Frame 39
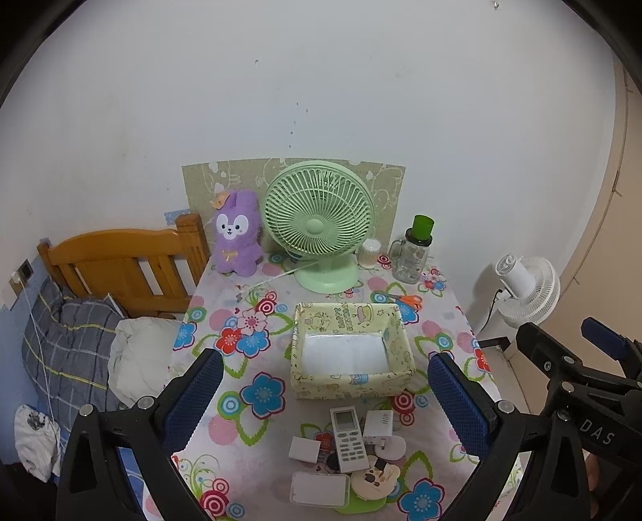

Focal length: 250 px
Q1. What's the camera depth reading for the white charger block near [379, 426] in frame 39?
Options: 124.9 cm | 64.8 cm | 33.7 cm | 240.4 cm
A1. 33.7 cm

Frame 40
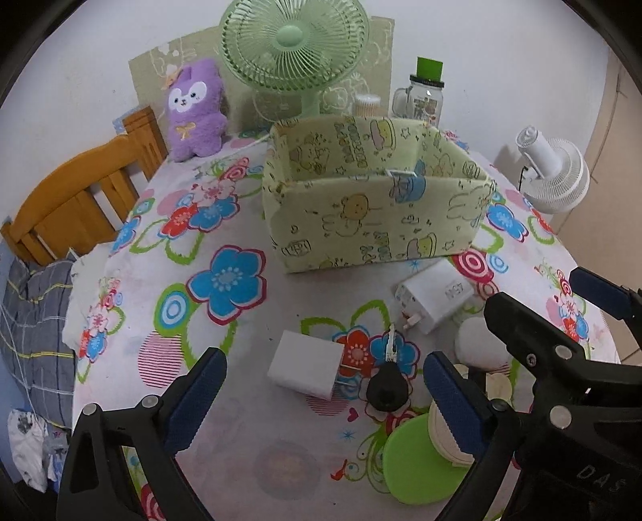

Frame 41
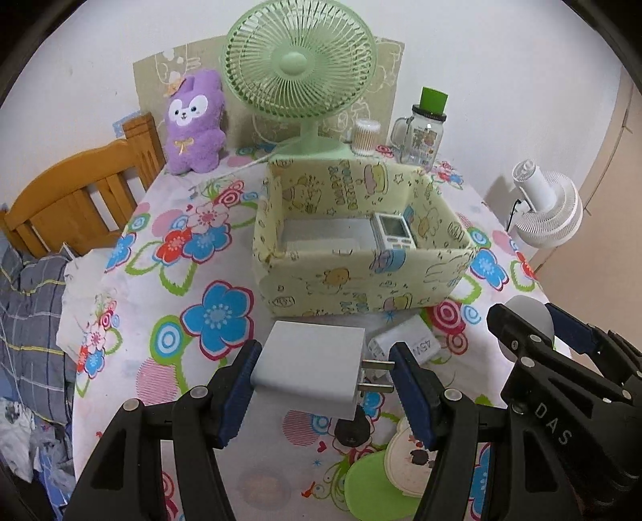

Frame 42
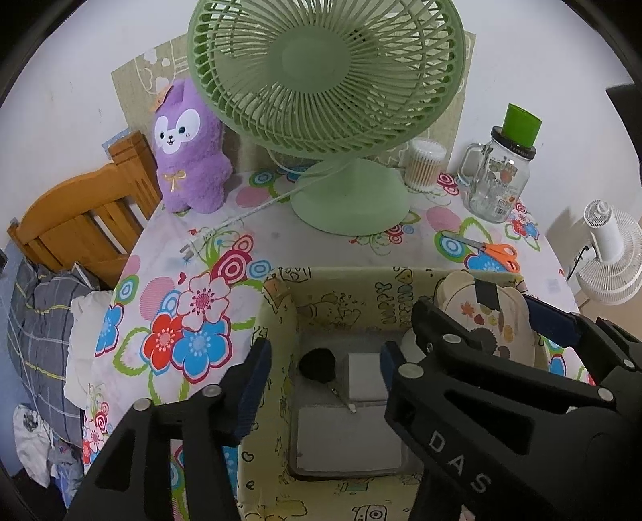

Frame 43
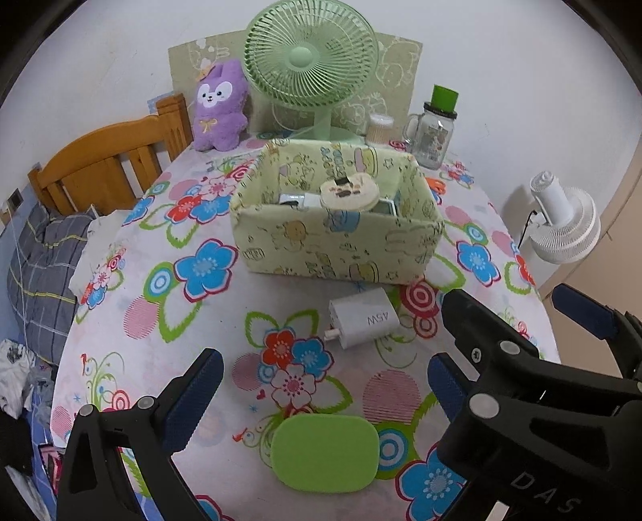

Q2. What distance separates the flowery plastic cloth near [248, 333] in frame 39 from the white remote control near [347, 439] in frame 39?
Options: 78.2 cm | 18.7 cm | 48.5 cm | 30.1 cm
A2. 30.1 cm

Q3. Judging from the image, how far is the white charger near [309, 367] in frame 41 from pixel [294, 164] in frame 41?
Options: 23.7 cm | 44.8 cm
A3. 23.7 cm

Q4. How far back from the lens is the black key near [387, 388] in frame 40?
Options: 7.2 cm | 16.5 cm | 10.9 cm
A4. 16.5 cm

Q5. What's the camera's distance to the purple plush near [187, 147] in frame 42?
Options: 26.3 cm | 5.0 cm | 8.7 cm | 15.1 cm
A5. 26.3 cm

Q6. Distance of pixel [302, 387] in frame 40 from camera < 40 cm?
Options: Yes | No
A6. Yes

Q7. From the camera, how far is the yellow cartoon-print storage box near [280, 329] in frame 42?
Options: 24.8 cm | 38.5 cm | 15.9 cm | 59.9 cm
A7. 15.9 cm

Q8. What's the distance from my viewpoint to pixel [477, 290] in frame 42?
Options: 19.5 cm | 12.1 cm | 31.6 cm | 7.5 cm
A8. 12.1 cm

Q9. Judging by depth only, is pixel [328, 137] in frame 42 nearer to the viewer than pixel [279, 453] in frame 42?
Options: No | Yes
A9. No

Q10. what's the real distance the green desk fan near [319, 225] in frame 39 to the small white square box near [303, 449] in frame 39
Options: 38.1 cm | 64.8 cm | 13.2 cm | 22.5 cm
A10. 38.1 cm

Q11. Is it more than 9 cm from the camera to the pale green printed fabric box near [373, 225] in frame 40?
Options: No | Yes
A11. Yes

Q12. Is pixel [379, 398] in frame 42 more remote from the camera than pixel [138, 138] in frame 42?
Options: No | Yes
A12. No

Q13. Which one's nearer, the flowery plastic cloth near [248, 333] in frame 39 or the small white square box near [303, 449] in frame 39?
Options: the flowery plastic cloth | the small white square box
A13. the small white square box

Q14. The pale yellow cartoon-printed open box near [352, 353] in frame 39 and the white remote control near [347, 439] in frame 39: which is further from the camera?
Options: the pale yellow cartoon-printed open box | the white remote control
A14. the pale yellow cartoon-printed open box

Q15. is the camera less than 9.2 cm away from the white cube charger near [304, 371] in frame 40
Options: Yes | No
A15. No

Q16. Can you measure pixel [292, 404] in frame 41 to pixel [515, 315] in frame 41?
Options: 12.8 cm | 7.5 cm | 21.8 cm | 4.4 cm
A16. 12.8 cm

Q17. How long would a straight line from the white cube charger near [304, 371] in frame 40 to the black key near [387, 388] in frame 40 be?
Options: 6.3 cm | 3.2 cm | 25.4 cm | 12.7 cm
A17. 6.3 cm

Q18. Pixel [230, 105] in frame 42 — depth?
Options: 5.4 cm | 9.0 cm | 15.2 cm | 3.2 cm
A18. 15.2 cm

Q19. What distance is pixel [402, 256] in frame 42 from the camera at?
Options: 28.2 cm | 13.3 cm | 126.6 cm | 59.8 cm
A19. 28.2 cm

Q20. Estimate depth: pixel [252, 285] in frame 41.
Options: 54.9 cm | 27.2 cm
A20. 27.2 cm

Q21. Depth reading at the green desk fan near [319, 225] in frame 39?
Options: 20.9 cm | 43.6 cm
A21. 43.6 cm

